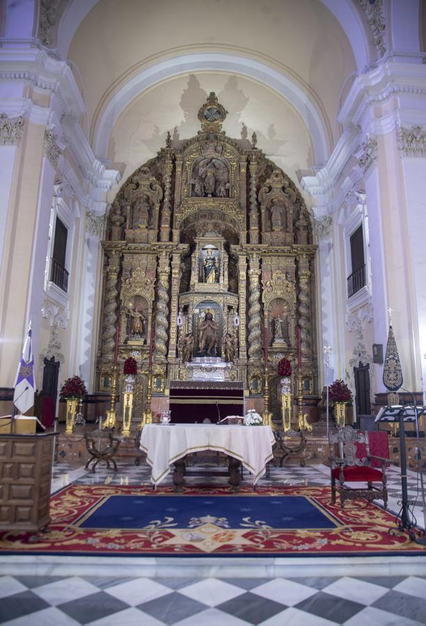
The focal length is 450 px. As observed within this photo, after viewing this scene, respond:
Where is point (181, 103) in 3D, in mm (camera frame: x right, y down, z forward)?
(-1089, -7192, 15539)

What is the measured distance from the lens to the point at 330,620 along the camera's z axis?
8.86 ft

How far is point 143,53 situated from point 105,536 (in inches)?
567

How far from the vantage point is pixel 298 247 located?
1480 cm

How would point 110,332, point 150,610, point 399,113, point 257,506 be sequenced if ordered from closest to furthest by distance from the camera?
1. point 150,610
2. point 257,506
3. point 399,113
4. point 110,332

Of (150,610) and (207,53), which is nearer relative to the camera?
(150,610)

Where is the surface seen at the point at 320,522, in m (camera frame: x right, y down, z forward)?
(1.11, 2.16, 4.67)

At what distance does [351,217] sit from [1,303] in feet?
29.9

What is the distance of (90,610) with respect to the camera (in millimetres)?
2803

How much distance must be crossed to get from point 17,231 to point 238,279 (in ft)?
24.7

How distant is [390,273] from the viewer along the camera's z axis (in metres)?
9.43

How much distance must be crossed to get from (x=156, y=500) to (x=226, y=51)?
1398 centimetres

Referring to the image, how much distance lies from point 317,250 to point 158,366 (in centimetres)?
639

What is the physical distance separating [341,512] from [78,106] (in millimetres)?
10787

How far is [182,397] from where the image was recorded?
1283cm

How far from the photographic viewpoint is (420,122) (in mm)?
9992

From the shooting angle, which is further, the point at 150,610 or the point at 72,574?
the point at 72,574

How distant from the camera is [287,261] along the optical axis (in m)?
15.0

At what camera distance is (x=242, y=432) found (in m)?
6.17

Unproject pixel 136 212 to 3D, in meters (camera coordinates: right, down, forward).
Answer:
(-2.57, -3.39, 15.25)

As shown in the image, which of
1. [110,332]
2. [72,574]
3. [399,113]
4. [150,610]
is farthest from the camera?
[110,332]

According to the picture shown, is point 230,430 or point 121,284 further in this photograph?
point 121,284

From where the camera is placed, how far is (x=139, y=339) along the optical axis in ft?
46.3
